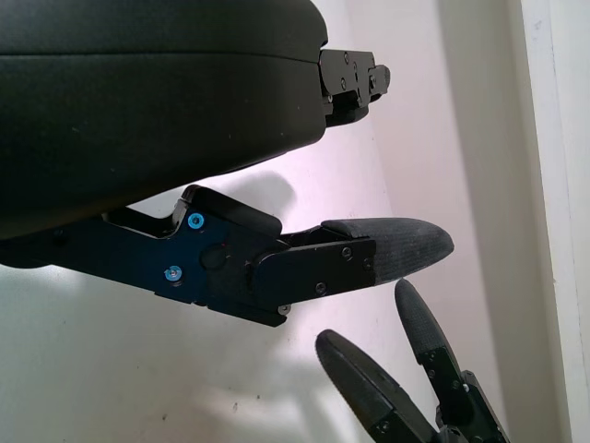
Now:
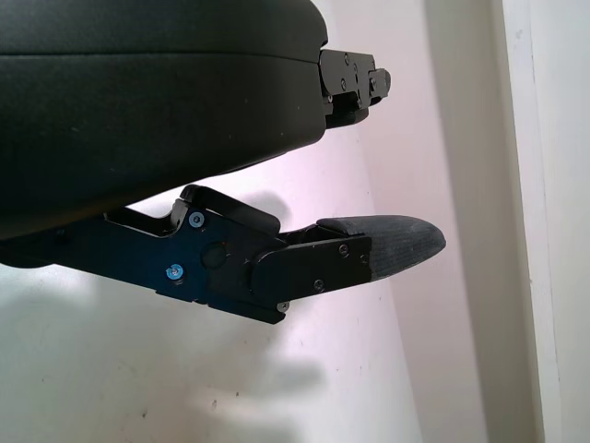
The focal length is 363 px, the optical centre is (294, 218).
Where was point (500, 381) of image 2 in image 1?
[522, 386]
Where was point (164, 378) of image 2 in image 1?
[184, 379]
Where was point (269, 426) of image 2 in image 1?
[290, 431]
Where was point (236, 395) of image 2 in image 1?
[257, 398]
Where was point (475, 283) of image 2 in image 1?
[494, 284]
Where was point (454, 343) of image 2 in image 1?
[474, 347]
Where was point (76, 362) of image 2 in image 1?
[96, 359]
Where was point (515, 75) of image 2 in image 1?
[535, 68]
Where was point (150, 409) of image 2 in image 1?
[170, 410]
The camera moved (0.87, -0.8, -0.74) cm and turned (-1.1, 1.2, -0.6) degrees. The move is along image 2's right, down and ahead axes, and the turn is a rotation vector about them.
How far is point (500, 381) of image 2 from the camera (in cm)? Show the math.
In image 1: (522, 386)
Lens distortion: small
Without the rotation = (522, 386) rotated by (1.1, -1.2, 0.6) degrees = (508, 378)
Shift in x = 508 - 500 = 8 px, too small to triangulate
Estimated depth ~ 53.4 cm
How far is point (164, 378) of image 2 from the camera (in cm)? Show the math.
In image 1: (184, 379)
Lens distortion: small
Without the rotation = (184, 379) rotated by (1.1, -1.2, 0.6) degrees = (175, 371)
Shift in x = 175 - 164 = 11 px
Pixels from centre = 175 - 294 = -119 px
Depth = (focal length * move right - pixels from centre * move ahead) / shift = (363 * 0.87 - (-119) * (-0.74)) / 11 = (315.81 - 88.06) / 11 = 227.75 / 11 = 20.7 cm
